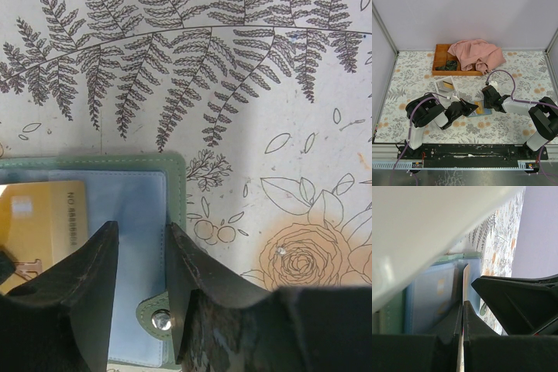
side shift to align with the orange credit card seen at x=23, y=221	2.1 inches to the left
